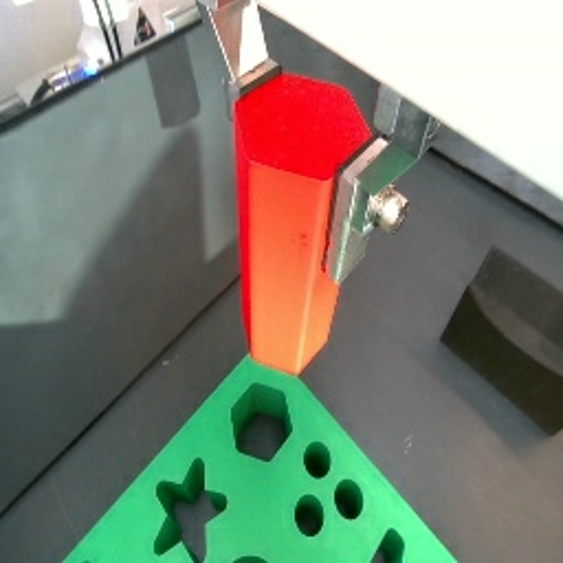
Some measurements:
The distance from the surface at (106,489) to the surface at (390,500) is 0.248 m.
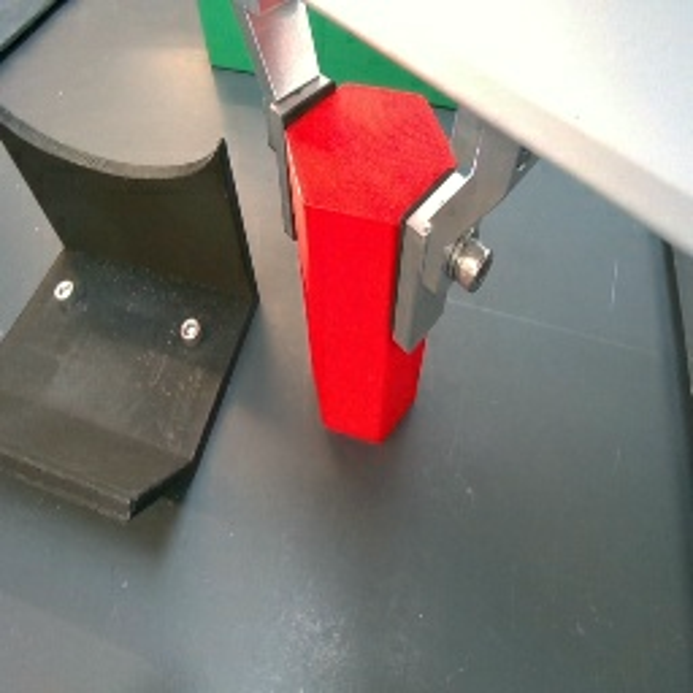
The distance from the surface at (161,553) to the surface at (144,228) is 0.116 m.
